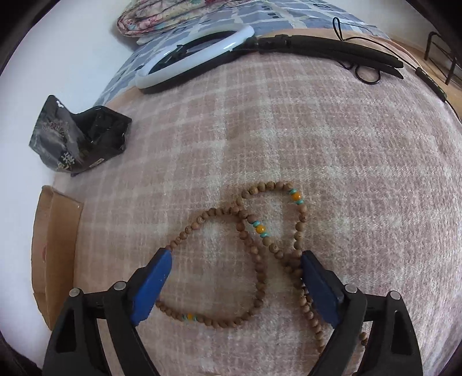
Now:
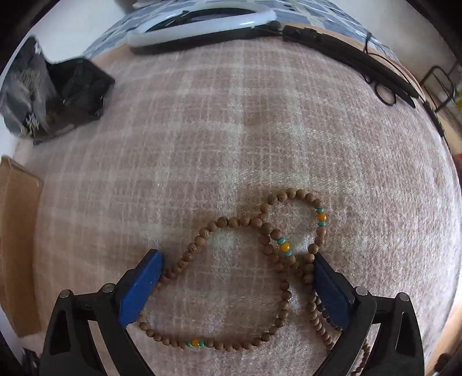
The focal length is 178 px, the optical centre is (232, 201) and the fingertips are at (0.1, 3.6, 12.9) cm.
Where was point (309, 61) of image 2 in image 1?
[283, 66]
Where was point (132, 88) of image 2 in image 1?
[145, 124]
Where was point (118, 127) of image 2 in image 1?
[137, 156]
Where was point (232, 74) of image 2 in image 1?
[216, 99]
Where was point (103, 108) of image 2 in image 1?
[125, 143]
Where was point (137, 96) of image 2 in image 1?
[149, 130]
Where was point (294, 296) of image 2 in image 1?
[274, 279]
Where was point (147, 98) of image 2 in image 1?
[156, 131]
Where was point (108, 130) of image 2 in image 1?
[130, 159]
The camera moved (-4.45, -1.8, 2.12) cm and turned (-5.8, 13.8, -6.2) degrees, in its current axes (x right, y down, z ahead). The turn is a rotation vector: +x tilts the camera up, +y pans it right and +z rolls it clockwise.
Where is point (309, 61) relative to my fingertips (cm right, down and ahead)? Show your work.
Match in image 1: (283, 66)
Lens distortion: too large to triangulate
Depth by eye ≈ 13.8 cm
Right of the camera ≈ 8.7 cm
Down from the camera ≈ -15.5 cm
Offset = (right, down, depth) - fingertips = (8.7, -15.5, 13.8) - (0.1, 3.6, 12.9) = (8.6, -19.1, 0.9) cm
Between the fingers? no
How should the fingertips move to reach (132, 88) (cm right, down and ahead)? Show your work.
Match in image 1: (145, 124)
Lens distortion: too large to triangulate
Depth by eye ≈ 14.7 cm
Right of the camera ≈ -11.1 cm
Down from the camera ≈ -12.6 cm
Offset = (right, down, depth) - fingertips = (-11.1, -12.6, 14.7) - (0.1, 3.6, 12.9) = (-11.2, -16.2, 1.8) cm
Between the fingers? no
